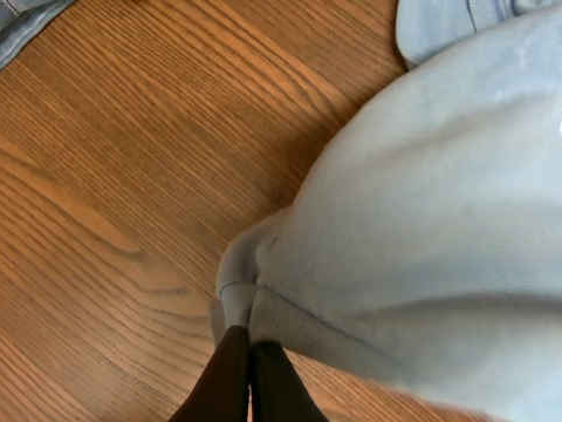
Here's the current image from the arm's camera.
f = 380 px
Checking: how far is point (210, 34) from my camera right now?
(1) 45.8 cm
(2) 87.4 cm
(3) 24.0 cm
(3)
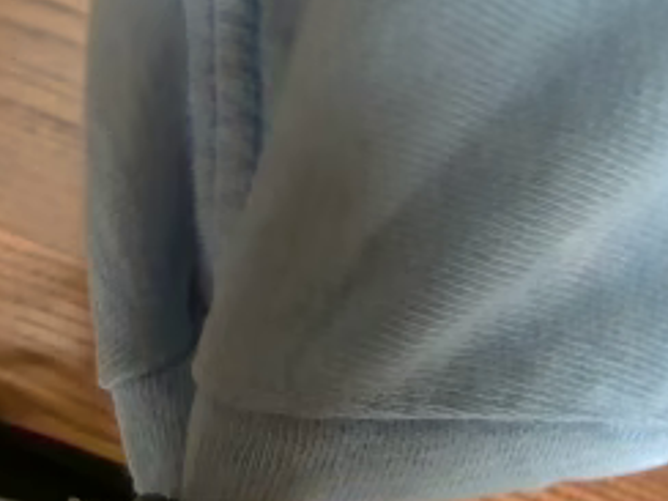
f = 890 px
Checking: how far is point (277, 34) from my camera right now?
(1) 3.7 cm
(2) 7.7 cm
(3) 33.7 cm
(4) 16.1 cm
(4)
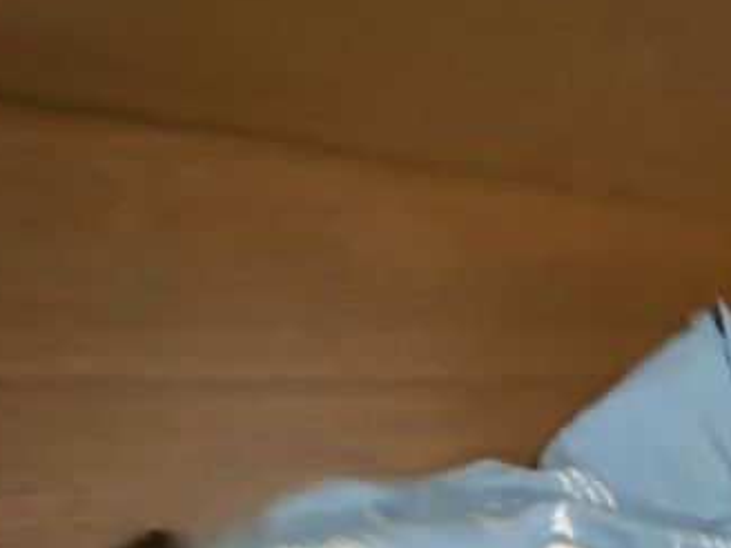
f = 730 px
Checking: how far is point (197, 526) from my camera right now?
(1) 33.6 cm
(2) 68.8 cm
(1)
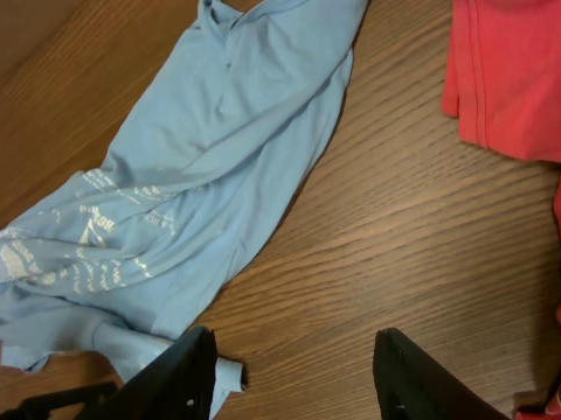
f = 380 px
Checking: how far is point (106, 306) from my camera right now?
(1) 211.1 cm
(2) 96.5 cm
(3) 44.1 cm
(3)
